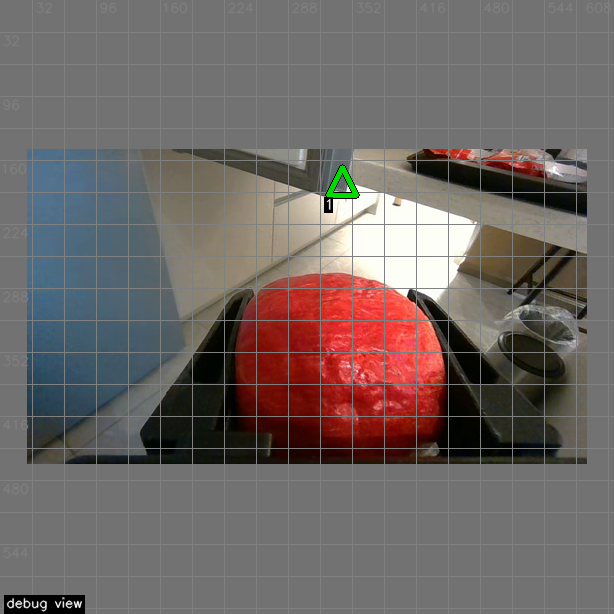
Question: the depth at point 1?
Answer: 0.439 meters.

